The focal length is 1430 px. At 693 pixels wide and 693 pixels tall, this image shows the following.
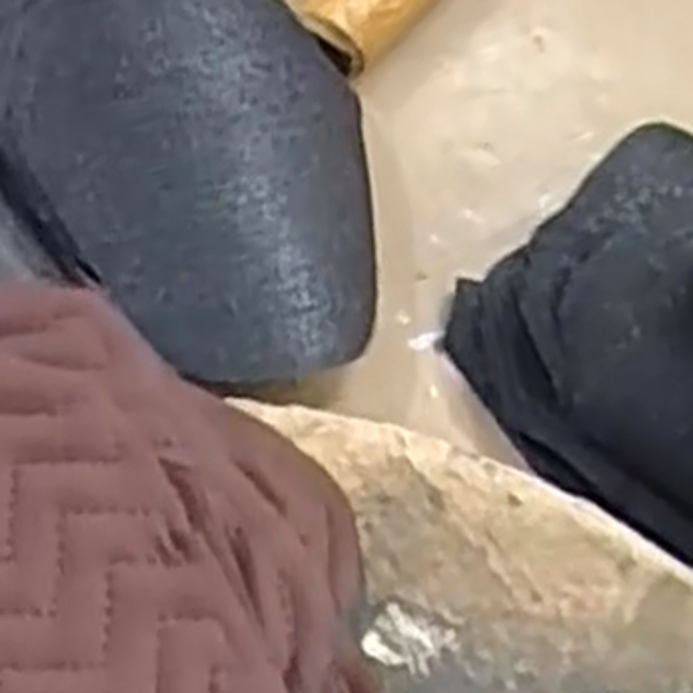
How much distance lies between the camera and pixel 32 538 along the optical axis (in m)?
0.23

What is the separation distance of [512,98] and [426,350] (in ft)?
0.30

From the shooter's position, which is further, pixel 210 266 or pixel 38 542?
pixel 210 266

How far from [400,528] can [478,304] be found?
6.8 cm

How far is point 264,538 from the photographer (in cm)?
25.0

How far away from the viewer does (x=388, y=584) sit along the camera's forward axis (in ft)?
0.98

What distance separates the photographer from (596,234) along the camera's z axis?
33.0 cm

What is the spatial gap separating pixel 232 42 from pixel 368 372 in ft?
0.29

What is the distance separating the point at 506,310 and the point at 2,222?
4.74 inches

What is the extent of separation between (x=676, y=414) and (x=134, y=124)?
0.14m

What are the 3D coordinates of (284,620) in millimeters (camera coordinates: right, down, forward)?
(-11, 47, 247)

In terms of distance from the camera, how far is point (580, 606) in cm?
30.3

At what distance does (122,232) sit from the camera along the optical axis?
1.074ft

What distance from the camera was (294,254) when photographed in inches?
13.10

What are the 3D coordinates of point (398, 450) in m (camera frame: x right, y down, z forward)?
(0.011, 0.022, 0.315)

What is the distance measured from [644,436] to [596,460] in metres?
0.01

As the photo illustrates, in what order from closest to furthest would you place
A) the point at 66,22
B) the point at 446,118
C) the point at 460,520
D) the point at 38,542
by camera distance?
the point at 38,542 → the point at 460,520 → the point at 66,22 → the point at 446,118

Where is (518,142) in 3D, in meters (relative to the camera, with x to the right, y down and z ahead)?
(0.047, -0.056, 0.401)

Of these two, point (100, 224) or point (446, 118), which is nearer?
point (100, 224)

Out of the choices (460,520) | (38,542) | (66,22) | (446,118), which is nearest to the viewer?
(38,542)

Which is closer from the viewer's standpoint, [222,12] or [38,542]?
[38,542]

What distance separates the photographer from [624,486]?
32.6cm

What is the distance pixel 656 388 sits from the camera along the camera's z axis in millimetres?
315
